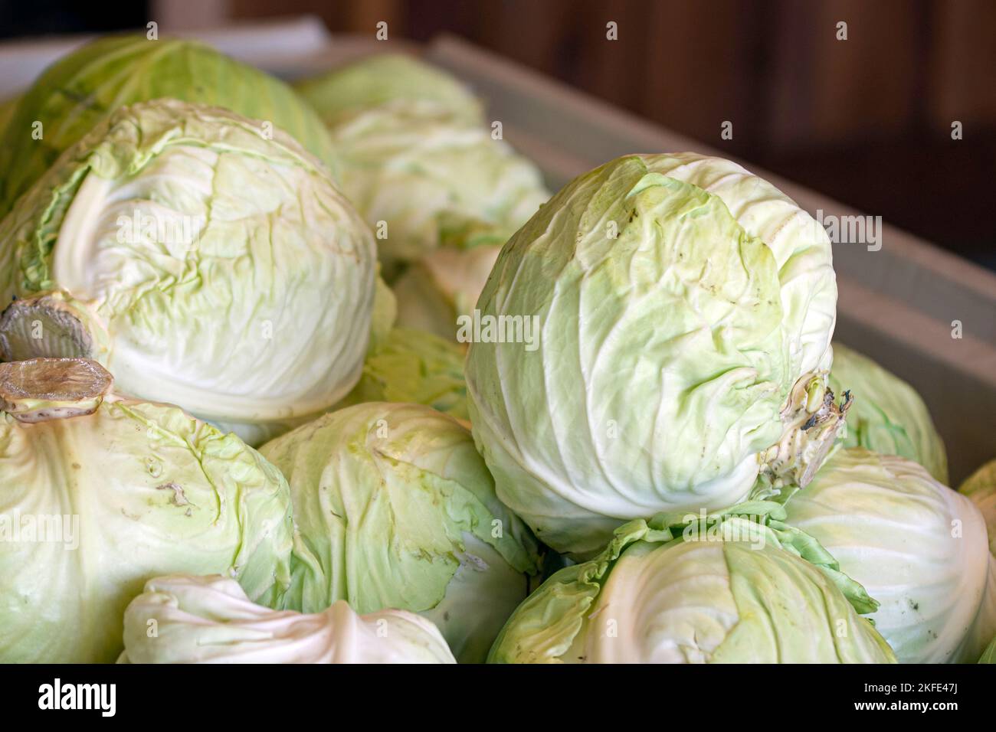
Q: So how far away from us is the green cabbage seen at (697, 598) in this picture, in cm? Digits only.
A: 69.8
